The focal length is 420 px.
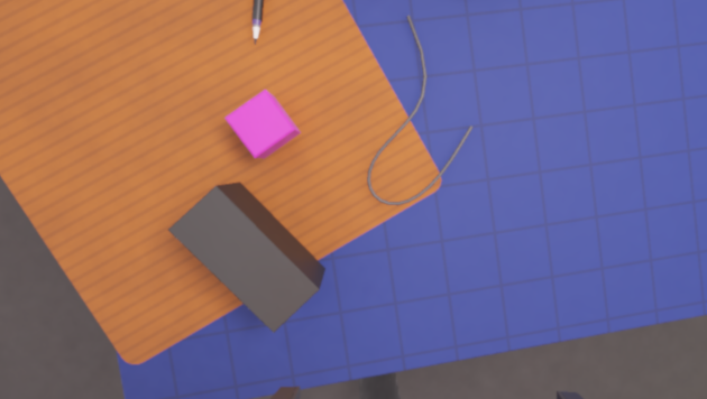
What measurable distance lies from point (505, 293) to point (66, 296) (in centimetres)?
109.8

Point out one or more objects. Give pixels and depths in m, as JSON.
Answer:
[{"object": "block", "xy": [263, 124], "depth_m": 0.381}, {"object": "box", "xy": [250, 252], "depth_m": 0.359}]

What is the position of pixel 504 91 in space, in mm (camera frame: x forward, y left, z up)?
(417, -157, 112)

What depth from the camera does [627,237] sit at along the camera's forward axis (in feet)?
1.405

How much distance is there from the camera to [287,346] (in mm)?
443

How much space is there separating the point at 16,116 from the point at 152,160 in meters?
0.125

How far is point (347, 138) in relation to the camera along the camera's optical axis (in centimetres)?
42.3

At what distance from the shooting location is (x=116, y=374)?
114.0cm

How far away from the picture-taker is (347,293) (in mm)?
437

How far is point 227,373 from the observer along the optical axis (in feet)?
1.463

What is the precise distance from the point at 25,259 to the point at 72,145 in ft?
2.892

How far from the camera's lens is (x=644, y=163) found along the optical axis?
421mm

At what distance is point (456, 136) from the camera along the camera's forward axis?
422mm

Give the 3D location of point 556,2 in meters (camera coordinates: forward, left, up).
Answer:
(0.408, -0.211, 0.204)
